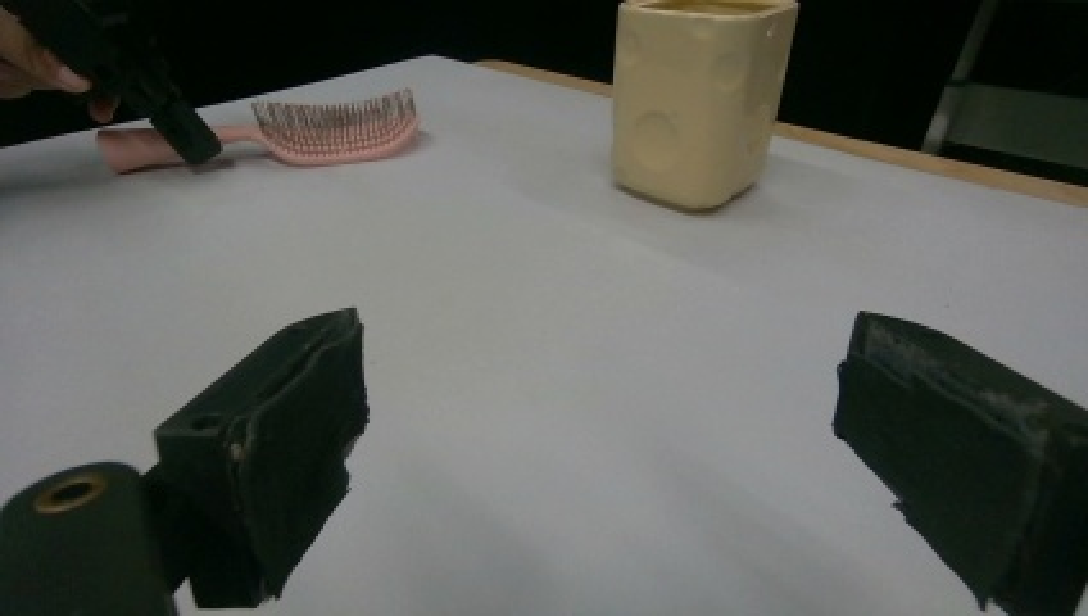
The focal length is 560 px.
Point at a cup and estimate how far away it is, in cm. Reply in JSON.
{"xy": [701, 47], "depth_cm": 28.2}
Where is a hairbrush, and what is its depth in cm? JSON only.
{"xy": [314, 134], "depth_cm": 42.0}
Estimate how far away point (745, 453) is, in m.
0.194
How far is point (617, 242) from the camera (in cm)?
31.4
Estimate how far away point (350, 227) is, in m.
0.336
